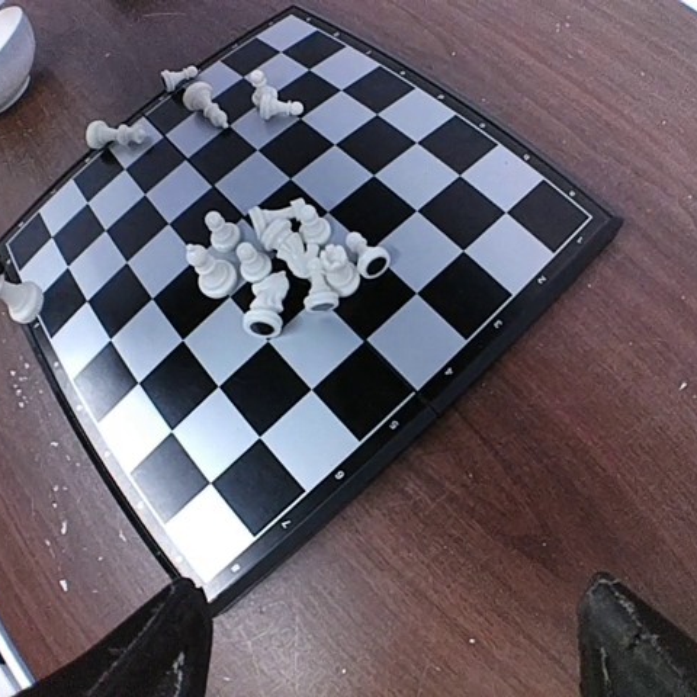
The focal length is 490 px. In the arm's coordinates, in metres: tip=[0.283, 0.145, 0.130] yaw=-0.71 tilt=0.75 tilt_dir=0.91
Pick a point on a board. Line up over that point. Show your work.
Board: at (233, 439)
Where the gripper would land: (404, 557)
Gap right in the image ≈ -0.075 m
Gap up in the image ≈ 0.052 m
Image right, in the arm's axes = (cos(yaw), sin(yaw)) = (cos(-0.71), sin(-0.71)) = (0.758, -0.652)
Image up, in the arm's axes = (-sin(yaw), cos(yaw)) = (0.652, 0.758)
Move = gap right × image right + gap up × image up = -0.075 × (0.758, -0.652) + 0.052 × (0.652, 0.758) = (-0.023, 0.088) m
Goal = tip + move = (0.283, 0.145) + (-0.023, 0.088) = (0.260, 0.233) m
Distance to move = √((-0.023)² + 0.088²) = 0.091 m
Lined up before the move (within 0.02 m)? 0.091 ≥ 0.02, so no
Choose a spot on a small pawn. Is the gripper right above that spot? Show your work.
Small pawn: at (371, 257)
Where the gripper would land: (404, 557)
Gap right in the image ≈ -0.011 m
Gap up in the image ≈ 0.129 m
Image right, in the arm's axes = (cos(yaw), sin(yaw)) = (cos(-0.71), sin(-0.71)) = (0.758, -0.652)
Image up, in the arm's axes = (-sin(yaw), cos(yaw)) = (0.652, 0.758)
Move = gap right × image right + gap up × image up = -0.011 × (0.758, -0.652) + 0.129 × (0.652, 0.758) = (0.076, 0.105) m
Goal = tip + move = (0.283, 0.145) + (0.076, 0.105) = (0.359, 0.250) m
Distance to move = √(0.076² + 0.105²) = 0.130 m
Lined up (within 0.02 m)? 0.130 ≥ 0.02, so no
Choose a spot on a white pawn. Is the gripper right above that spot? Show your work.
White pawn: at (22, 298)
Where the gripper would land: (404, 557)
Gap right in the image ≈ -0.163 m
Gap up in the image ≈ 0.100 m
Image right, in the arm's axes = (cos(yaw), sin(yaw)) = (cos(-0.71), sin(-0.71)) = (0.758, -0.652)
Image up, in the arm's axes = (-sin(yaw), cos(yaw)) = (0.652, 0.758)
Move = gap right × image right + gap up × image up = -0.163 × (0.758, -0.652) + 0.100 × (0.652, 0.758) = (-0.058, 0.182) m
Goal = tip + move = (0.283, 0.145) + (-0.058, 0.182) = (0.225, 0.327) m
Distance to move = √((-0.058)² + 0.182²) = 0.191 m
Lined up (within 0.02 m)? 0.191 ≥ 0.02, so no
